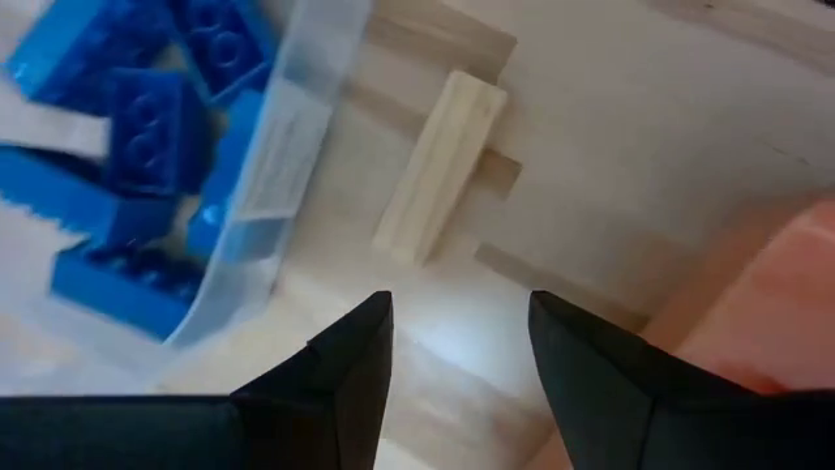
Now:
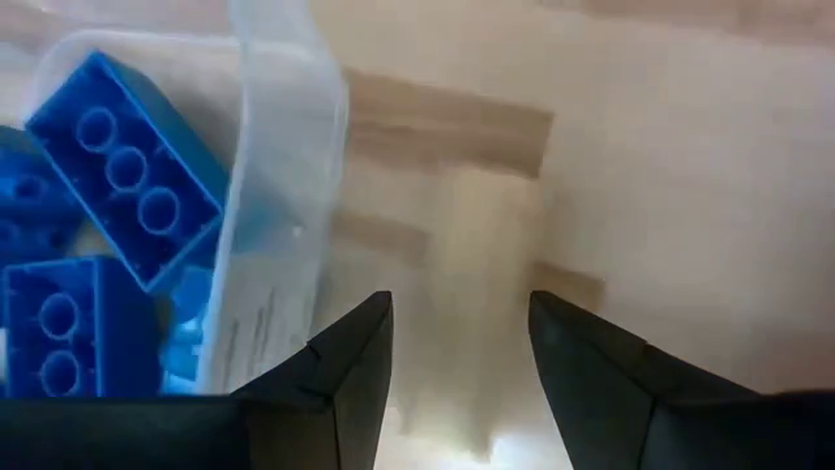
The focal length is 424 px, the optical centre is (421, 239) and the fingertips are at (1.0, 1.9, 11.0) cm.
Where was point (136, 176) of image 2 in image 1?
[211, 21]
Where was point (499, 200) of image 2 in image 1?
[469, 96]
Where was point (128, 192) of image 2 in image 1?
[205, 31]
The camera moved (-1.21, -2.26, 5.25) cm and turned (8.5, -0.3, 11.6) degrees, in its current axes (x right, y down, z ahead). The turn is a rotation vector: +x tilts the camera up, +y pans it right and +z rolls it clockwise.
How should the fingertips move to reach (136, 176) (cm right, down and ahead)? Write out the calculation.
Match in image 1: (211, 21)
Lens distortion: small
Corrected for the turn = (211, 21) rotated by (-8.5, 0.3, -11.6) degrees = (194, 138)
Disparity in x = 194 − 136 = 58 px
Pixels from centre = 194 − 421 = -227 px
Depth = (focal length × move right − pixels from centre × move ahead) ÷ disparity = (424 × (-1.21) − (-227) × 5.25) ÷ 58 = (-513.04 − (-1191.75)) ÷ 58 = 678.71 ÷ 58 = 11.7 cm
Right of the camera = (x − centre x) × depth ÷ focal length = (136 − 421) × 11.7 ÷ 424 = -7.9 cm
Down from the camera = (y − centre y) × depth ÷ focal length = (176 − 239) × 11.7 ÷ 424 = -1.7 cm
From the fingertips = (right, down, depth) − fingertips = (-7.9, -1.7, 11.7) − (1.0, 1.9, 11.0) = (-8.9, -3.6, 0.7) cm
Between the fingers? no
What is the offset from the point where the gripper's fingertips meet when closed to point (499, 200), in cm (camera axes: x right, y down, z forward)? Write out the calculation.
Match in image 1: (469, 96)
Lens distortion: small
Corrected for the turn = (469, 96) rotated by (-8.5, 0.3, -11.6) degrees = (447, 156)
Disparity in x = 447 − 499 = -52 px
Pixels from centre = 447 − 421 = 26 px
Depth = (focal length × move right − pixels from centre × move ahead) ÷ disparity = (424 × (-1.21) − 26 × 5.25) ÷ (-52) = (-513.04 − 136.5) ÷ (-52) = -649.54 ÷ (-52) = 12.5 cm
Right of the camera = (x − centre x) × depth ÷ focal length = (499 − 421) × 12.5 ÷ 424 = 2.3 cm
Down from the camera = (y − centre y) × depth ÷ focal length = (200 − 239) × 12.5 ÷ 424 = -1.1 cm
From the fingertips = (right, down, depth) − fingertips = (2.3, -1.1, 12.5) − (1.0, 1.9, 11.0) = (1.3, -3.0, 1.5) cm
Between the fingers? no
